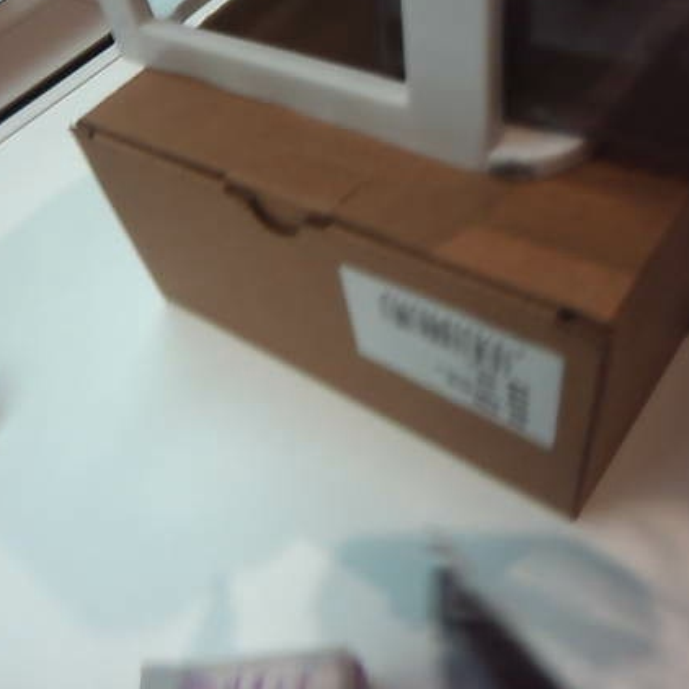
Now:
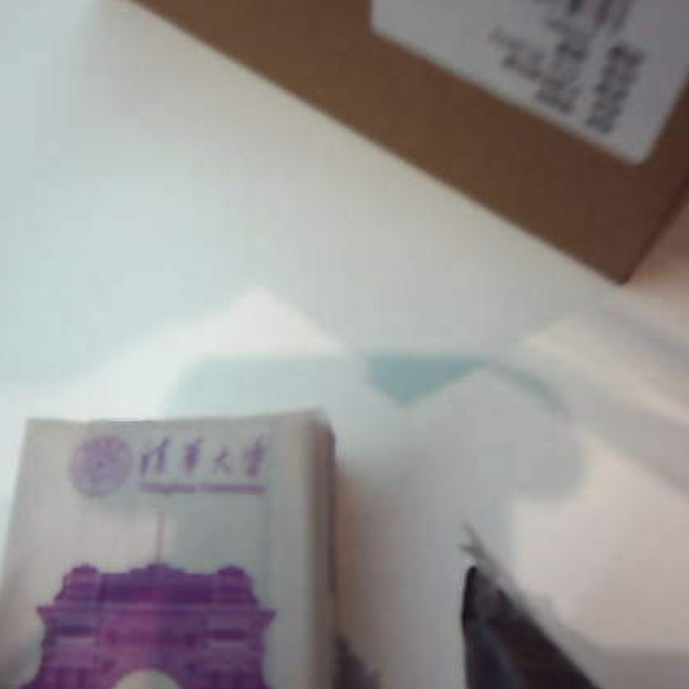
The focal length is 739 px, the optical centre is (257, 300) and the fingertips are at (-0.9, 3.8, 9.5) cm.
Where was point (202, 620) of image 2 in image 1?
out of view
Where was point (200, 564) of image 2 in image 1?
out of view
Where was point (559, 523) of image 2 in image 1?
out of view
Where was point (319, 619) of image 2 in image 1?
out of view
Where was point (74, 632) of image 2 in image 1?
out of view
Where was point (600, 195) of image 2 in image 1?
[533, 464]
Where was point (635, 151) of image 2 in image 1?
[544, 441]
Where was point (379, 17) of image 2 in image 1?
[362, 347]
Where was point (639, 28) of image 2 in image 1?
[519, 376]
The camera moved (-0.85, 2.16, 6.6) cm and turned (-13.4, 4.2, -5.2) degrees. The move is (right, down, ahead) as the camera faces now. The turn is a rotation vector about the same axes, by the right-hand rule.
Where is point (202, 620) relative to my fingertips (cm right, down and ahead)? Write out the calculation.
Match in image 1: out of view, so can't triangulate
Depth by eye ≈ 10.7 cm
Right of the camera = (x - centre x) × depth / focal length = (202 - 257) × 10.7 / 739 = -0.8 cm
Down from the camera = (y - centre y) × depth / focal length = (620 - 300) × 10.7 / 739 = 4.6 cm
From the fingertips = (right, down, depth) - fingertips = (-0.8, 4.6, 10.7) - (-0.9, 3.8, 9.5) = (0.1, 0.8, 1.2) cm
Between the fingers? maybe
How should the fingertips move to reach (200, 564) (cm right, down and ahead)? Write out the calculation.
Match in image 1: out of view, so can't triangulate
Depth by eye ≈ 11.1 cm
Right of the camera = (x - centre x) × depth / focal length = (200 - 257) × 11.1 / 739 = -0.9 cm
Down from the camera = (y - centre y) × depth / focal length = (564 - 300) × 11.1 / 739 = 4.0 cm
From the fingertips = (right, down, depth) - fingertips = (-0.9, 4.0, 11.1) - (-0.9, 3.8, 9.5) = (0.0, 0.2, 1.6) cm
Between the fingers? maybe
